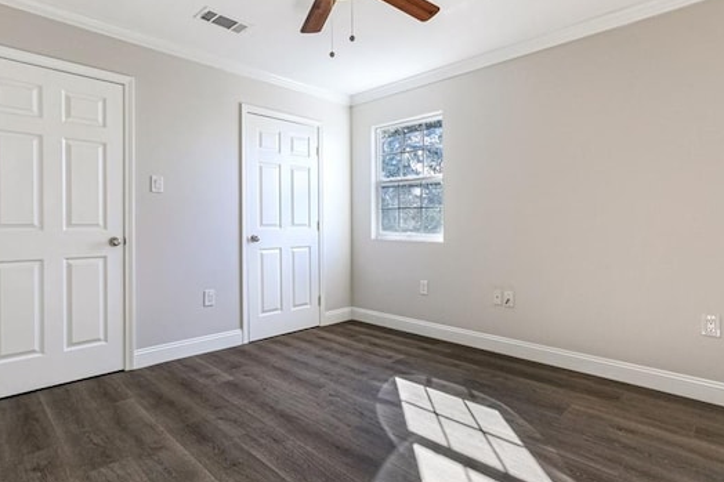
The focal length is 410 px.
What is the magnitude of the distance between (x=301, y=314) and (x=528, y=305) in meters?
2.12

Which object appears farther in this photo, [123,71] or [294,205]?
[294,205]

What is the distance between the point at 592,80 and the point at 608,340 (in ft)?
5.90

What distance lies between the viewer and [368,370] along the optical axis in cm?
297

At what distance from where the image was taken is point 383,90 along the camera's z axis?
4.12m

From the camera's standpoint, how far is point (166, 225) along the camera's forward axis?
3169 mm

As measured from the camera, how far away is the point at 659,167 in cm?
257

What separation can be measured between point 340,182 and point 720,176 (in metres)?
3.13

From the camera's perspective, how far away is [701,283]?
2449mm

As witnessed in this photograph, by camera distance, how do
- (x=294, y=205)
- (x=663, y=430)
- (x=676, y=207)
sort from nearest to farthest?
(x=663, y=430) < (x=676, y=207) < (x=294, y=205)

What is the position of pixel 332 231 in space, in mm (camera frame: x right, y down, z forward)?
(-321, -106, 4381)

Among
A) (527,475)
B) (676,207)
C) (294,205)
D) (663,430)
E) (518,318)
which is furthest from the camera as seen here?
(294,205)

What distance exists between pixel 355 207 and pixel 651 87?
110 inches

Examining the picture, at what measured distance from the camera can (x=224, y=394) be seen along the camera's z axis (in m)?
2.58

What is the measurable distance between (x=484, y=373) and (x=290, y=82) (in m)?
3.09

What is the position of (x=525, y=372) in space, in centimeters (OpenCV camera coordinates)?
(116, 93, 292)

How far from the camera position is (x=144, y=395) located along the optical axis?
2.55 metres

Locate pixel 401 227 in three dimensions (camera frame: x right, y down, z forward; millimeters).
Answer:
(400, -143, 4170)

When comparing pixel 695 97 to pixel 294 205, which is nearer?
pixel 695 97

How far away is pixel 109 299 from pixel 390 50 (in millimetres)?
2809

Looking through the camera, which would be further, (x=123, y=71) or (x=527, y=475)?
(x=123, y=71)

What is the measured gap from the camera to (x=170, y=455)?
190cm

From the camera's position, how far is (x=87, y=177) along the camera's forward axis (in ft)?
9.14
